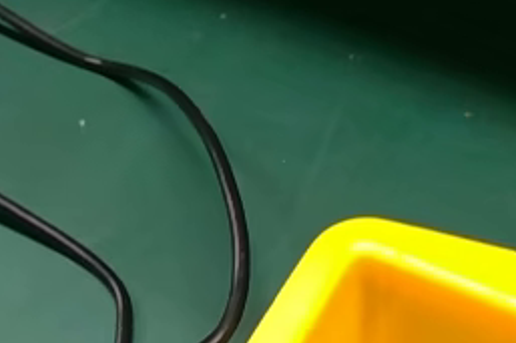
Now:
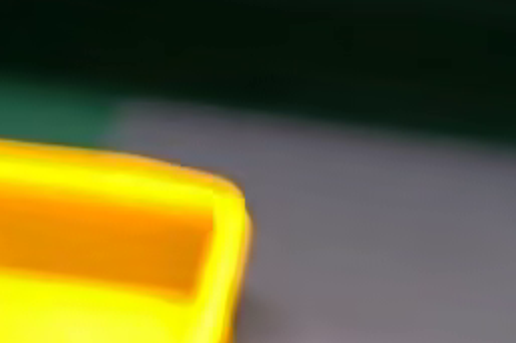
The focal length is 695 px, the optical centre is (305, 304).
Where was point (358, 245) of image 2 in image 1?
out of view
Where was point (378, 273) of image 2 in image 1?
out of view
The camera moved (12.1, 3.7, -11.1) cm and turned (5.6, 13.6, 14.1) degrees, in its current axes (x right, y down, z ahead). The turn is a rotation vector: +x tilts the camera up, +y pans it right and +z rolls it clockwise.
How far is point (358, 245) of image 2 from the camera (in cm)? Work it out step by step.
Same point in image 1: out of view, so can't triangulate
Estimated depth ≈ 33.2 cm
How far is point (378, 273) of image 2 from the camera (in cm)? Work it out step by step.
Same point in image 1: out of view, so can't triangulate
Estimated depth ≈ 32.3 cm
